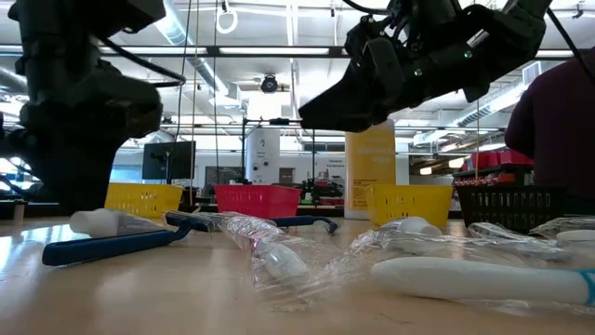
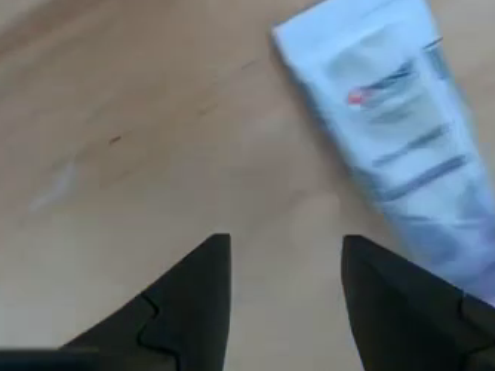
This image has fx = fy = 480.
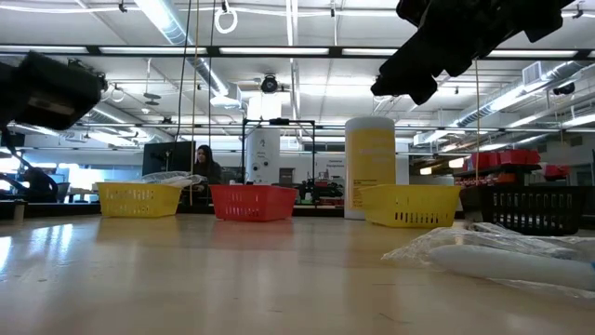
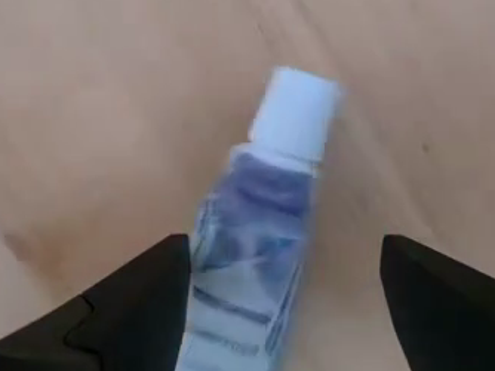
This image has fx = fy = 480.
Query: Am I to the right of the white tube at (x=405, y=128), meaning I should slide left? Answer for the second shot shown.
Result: no
